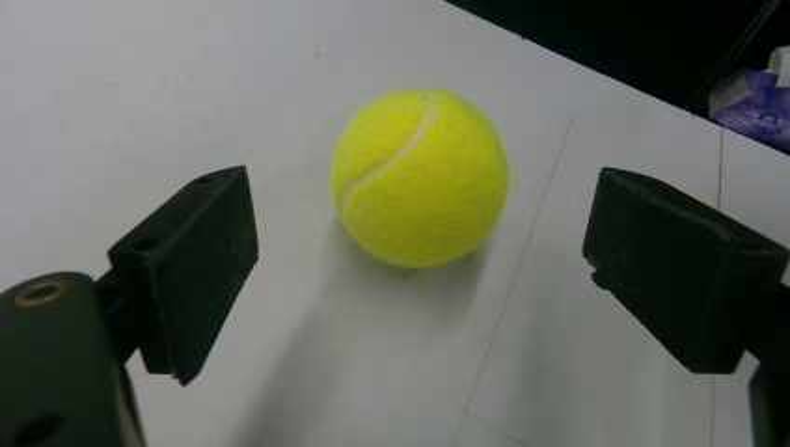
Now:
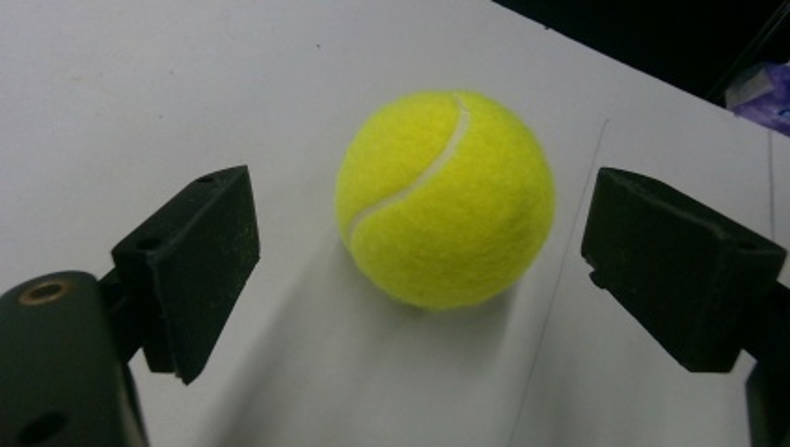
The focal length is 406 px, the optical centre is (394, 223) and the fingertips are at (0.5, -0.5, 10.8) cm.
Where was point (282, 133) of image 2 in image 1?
[285, 129]
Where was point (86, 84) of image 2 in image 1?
[119, 89]
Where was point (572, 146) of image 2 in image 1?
[541, 140]
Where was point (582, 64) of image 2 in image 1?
[554, 70]
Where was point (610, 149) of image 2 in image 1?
[575, 144]
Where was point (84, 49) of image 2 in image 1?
[117, 59]
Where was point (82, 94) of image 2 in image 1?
[116, 97]
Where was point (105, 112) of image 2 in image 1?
[135, 112]
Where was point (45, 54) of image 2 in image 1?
[84, 64]
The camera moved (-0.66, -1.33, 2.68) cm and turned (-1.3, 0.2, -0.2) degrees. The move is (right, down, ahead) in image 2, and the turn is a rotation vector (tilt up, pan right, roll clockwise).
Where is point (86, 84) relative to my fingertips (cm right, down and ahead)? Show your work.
Same point in image 1: (119, 89)
Lens distortion: small
Corrected for the turn = (119, 89) rotated by (1.3, -0.2, 0.2) degrees = (115, 77)
Disparity in x = 115 - 86 = 29 px
Pixels from centre = 115 - 394 = -279 px
Depth = (focal length * move right - pixels from centre * move ahead) / disparity = (406 * (-0.66) - (-279) * 2.68) / 29 = (-267.96 - (-747.72)) / 29 = 479.76 / 29 = 16.5 cm
Right of the camera ≈ -12.7 cm
Down from the camera ≈ -5.8 cm
From the fingertips = (right, down, depth) - fingertips = (-12.7, -5.8, 16.5) - (0.5, -0.5, 10.8) = (-13.2, -5.3, 5.7) cm
Between the fingers? no
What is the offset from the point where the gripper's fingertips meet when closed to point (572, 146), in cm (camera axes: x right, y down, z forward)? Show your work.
Same point in image 1: (541, 140)
Lens distortion: small
Corrected for the turn = (541, 140) rotated by (1.3, -0.2, 0.2) degrees = (540, 131)
Disparity in x = 540 - 572 = -32 px
Pixels from centre = 540 - 394 = 146 px
Depth = (focal length * move right - pixels from centre * move ahead) / disparity = (406 * (-0.66) - 146 * 2.68) / (-32) = (-267.96 - 391.28) / (-32) = -659.24 / (-32) = 20.6 cm
Right of the camera = (x - centre x) * depth / focal length = (572 - 394) * 20.6 / 406 = 9.0 cm
Down from the camera = (y - centre y) * depth / focal length = (146 - 223) * 20.6 / 406 = -3.9 cm
From the fingertips = (right, down, depth) - fingertips = (9.0, -3.9, 20.6) - (0.5, -0.5, 10.8) = (8.5, -3.4, 9.8) cm
Between the fingers? no
